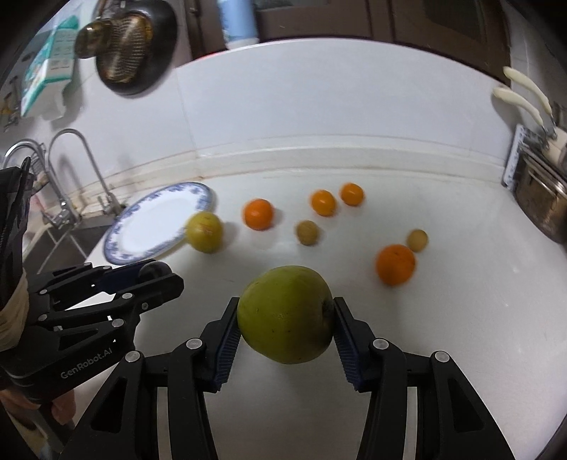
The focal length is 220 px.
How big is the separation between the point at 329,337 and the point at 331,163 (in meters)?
0.35

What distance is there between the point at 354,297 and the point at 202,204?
0.26 metres

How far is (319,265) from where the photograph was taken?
0.739 feet

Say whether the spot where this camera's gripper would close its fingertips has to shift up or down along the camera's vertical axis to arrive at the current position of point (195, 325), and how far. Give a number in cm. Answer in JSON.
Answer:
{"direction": "down", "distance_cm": 4.2}

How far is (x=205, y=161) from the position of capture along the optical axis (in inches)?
15.57

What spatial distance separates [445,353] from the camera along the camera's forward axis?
0.199 feet

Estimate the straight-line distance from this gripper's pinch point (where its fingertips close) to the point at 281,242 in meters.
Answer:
0.13

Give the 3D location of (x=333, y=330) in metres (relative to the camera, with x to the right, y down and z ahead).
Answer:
(0.022, 0.041, 0.096)

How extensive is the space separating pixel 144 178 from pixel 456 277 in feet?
2.02

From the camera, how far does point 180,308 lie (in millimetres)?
201

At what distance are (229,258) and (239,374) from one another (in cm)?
13.2

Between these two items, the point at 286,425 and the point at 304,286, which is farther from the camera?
the point at 286,425

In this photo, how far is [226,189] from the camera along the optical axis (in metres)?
0.37

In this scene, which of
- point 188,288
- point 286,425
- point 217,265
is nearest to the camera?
point 286,425

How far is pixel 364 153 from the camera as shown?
1.159 ft

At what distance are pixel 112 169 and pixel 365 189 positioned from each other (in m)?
0.61

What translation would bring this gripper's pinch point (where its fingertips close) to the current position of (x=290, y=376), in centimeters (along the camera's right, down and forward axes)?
(0.2, 6.7, 1.8)

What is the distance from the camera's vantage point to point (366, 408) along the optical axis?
4.70 inches

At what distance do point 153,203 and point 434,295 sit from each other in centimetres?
46.7

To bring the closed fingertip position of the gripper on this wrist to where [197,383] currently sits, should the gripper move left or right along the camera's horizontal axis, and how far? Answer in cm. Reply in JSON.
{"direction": "left", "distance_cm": 3.0}

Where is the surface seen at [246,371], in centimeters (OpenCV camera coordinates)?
(-3.2, 10.3, 15.2)

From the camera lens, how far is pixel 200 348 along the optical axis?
0.07 meters

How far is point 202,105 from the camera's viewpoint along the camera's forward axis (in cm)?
32.4

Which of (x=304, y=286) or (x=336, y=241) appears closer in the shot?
(x=304, y=286)

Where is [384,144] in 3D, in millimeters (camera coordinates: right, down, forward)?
(179, -180, 343)

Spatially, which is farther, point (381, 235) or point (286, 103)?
point (286, 103)

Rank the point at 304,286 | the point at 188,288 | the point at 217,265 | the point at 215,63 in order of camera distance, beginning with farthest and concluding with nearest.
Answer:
the point at 215,63 > the point at 217,265 > the point at 188,288 > the point at 304,286
